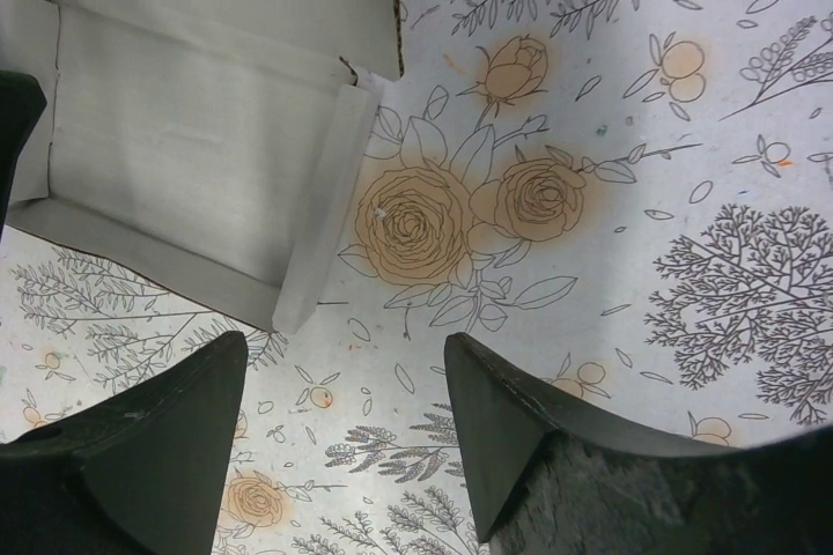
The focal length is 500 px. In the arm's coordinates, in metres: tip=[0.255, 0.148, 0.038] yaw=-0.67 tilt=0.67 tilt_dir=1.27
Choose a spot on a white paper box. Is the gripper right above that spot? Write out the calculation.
White paper box: at (188, 168)
Spot straight below the gripper: (372, 309)
Offset right in the picture ≈ -0.070 m
Offset up in the picture ≈ 0.050 m
Picture right, in the arm's axes = (cos(yaw), sin(yaw)) = (cos(-0.67), sin(-0.67)) = (0.784, -0.621)
Picture up, in the arm's axes = (-sin(yaw), cos(yaw)) = (0.621, 0.784)
Move = offset right * picture right + offset up * picture up = -0.070 * (0.784, -0.621) + 0.050 * (0.621, 0.784) = (-0.024, 0.083) m
New position = tip + move = (0.255, 0.148) + (-0.024, 0.083) = (0.231, 0.231) m
Length of the move = sqrt((-0.024)^2 + 0.083^2) = 0.086 m
Lined up (within 0.02 m)? 0.086 >= 0.02, so no
